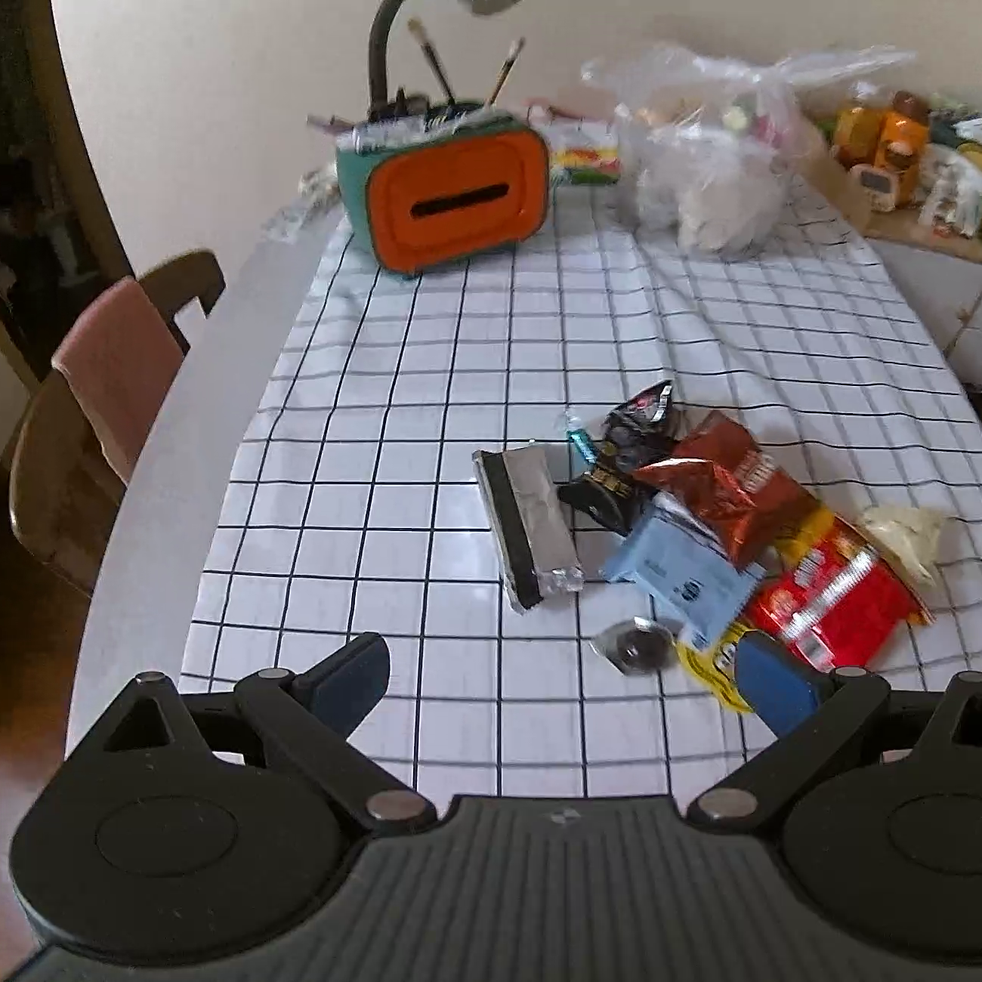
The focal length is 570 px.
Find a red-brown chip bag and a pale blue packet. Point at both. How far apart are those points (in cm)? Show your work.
Red-brown chip bag: at (717, 472), depth ≈ 32.9 cm
Pale blue packet: at (667, 554), depth ≈ 34.6 cm
Offset across the image ≈ 5.7 cm
Depth offset = 34.6 - 32.9 = 1.7 cm
Total distance = √(offset across the image² + depth offset²) = √(5.7² + 1.7²) = 5.9 cm
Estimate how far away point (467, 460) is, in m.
0.407
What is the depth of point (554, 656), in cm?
32.8
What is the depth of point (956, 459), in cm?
43.2
